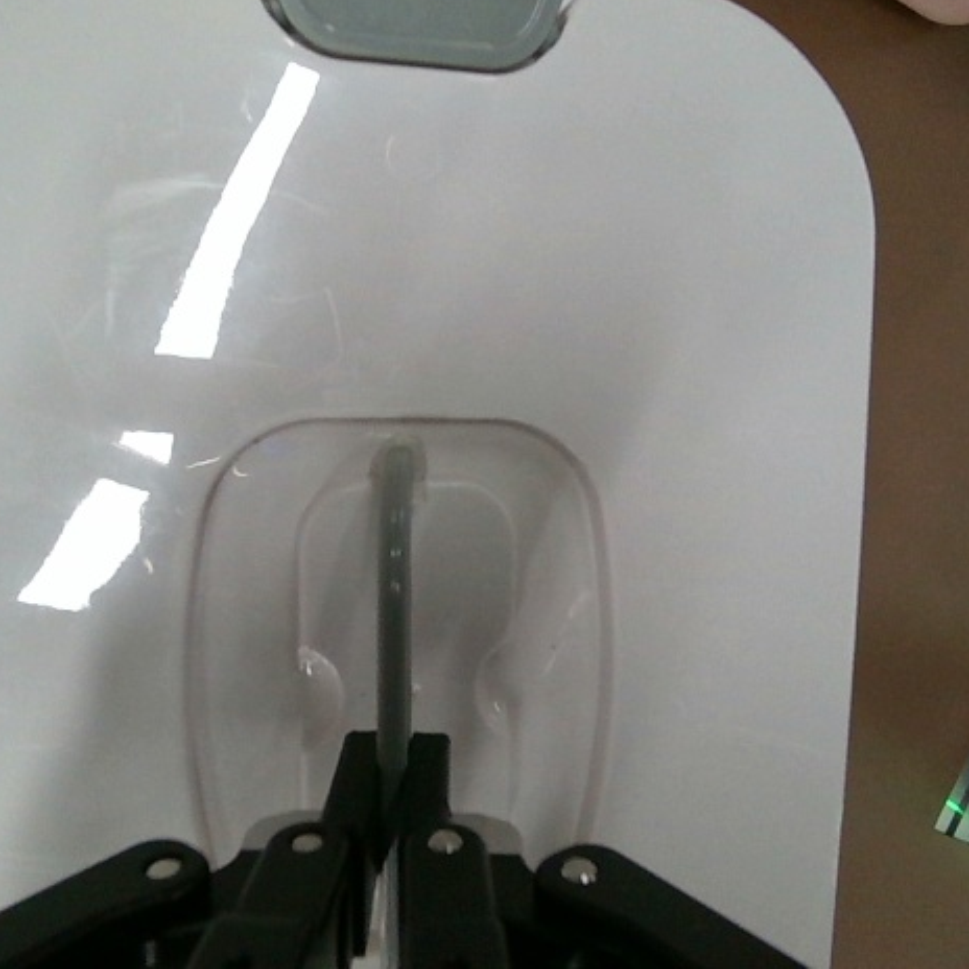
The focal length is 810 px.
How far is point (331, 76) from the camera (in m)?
0.176
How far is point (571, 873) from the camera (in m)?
0.108
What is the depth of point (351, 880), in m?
0.120
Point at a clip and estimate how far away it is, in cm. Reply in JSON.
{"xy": [408, 15], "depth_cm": 17.8}
